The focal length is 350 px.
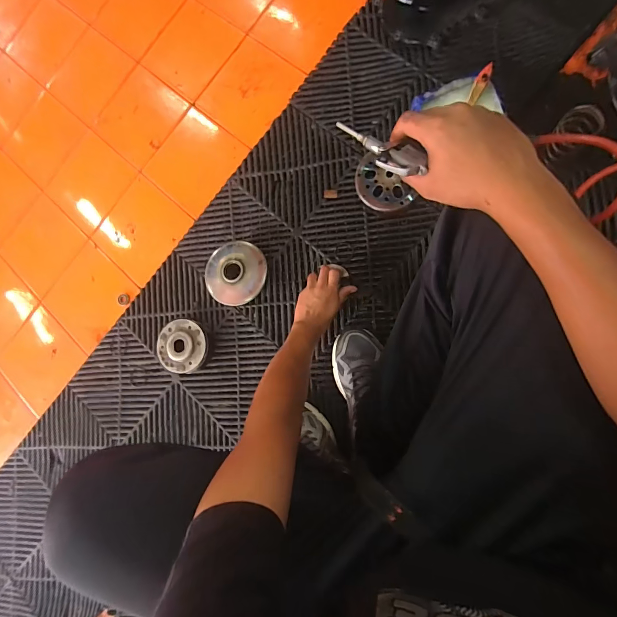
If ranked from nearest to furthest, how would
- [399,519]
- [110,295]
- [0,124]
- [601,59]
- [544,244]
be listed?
1. [544,244]
2. [399,519]
3. [601,59]
4. [110,295]
5. [0,124]

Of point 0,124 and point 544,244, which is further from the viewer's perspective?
point 0,124

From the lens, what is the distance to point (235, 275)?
694mm

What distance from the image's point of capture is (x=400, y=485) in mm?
349

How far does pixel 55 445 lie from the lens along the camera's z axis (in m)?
0.805

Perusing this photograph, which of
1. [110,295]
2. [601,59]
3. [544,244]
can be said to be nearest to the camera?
[544,244]

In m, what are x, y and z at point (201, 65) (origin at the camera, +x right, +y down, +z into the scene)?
(-0.247, -0.560, 0.795)

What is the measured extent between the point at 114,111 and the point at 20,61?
0.350 meters

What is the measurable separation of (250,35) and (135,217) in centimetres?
48.3

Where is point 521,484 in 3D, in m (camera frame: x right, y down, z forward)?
(0.192, 0.159, 0.312)

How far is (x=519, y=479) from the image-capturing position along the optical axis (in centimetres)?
31.4

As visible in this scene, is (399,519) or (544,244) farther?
(399,519)

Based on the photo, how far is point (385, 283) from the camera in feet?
2.192

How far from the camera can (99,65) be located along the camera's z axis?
2.733ft

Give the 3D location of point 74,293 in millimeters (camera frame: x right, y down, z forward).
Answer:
(-538, -34, 794)

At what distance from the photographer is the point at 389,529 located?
0.334 meters

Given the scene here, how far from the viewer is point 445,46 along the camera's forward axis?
70.6cm

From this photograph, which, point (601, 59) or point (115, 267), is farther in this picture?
point (115, 267)

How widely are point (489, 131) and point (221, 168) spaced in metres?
0.602

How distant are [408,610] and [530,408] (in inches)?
7.63

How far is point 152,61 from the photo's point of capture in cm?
81.8

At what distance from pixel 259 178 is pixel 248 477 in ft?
2.012

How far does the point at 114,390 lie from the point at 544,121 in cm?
107.8
